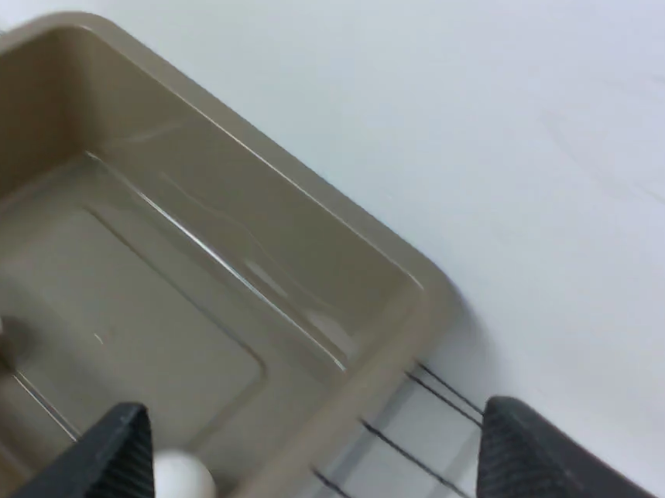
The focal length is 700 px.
| distance camera to the spot at (327, 66) (centimeters) | 30.7 |
| more distant of the spot at (125, 145) / the spot at (519, 465) | spot at (125, 145) |
| the spot at (519, 465) → the spot at (529, 298) length (centimeters) | 21.5 |
| camera depth of the spot at (529, 298) (centimeters) | 30.7 |
| Euclidean distance the spot at (1, 298) to the spot at (431, 29) (centimeters) | 27.9 |
| farther of the spot at (1, 298) and the spot at (431, 29) | spot at (1, 298) |
| the spot at (486, 73) camera distance (centimeters) | 25.1 |
| 3D dist the spot at (327, 66) to the spot at (486, 73) (centimeters) | 8.1 |
